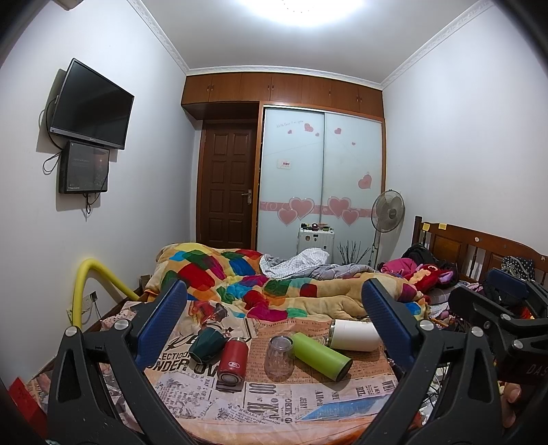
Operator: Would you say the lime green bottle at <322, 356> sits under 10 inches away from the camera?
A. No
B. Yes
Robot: A
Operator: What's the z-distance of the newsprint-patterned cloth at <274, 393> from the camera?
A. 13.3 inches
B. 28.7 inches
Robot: A
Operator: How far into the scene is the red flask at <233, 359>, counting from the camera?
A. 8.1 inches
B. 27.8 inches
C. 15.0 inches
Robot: C
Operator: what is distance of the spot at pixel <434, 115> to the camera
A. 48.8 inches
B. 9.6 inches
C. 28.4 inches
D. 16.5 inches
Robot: A
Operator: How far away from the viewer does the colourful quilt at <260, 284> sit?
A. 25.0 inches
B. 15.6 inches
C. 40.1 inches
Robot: C
